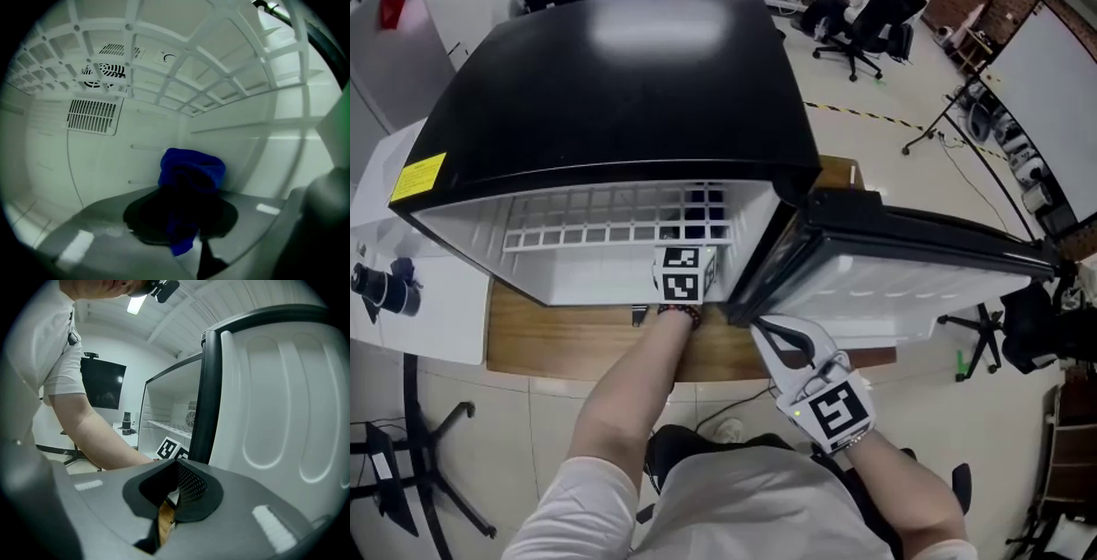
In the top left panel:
**Estimate how far from the lens the spot at (x=181, y=79) is. I need it in mm. Return JSON.**
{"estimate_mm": 69}

**Give an estimate of the distance between the spot at (x=191, y=67) and the spot at (x=181, y=79). I need it in mm. Return JSON.**
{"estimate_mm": 163}

**Which lies at the greater depth: the spot at (x=240, y=101) or the spot at (x=189, y=108)? Return JSON.**
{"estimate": "spot at (x=189, y=108)"}

**Camera-to-spot at (x=200, y=79) range? I need it in mm. Return JSON.**
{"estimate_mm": 135}

**Need the farther of the spot at (x=191, y=67) and the spot at (x=149, y=139) from the camera. Return JSON.**
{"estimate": "spot at (x=191, y=67)"}

**Give the depth of the spot at (x=214, y=83) relative to the camera. I need it in mm. Return JSON.**
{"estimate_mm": 75}

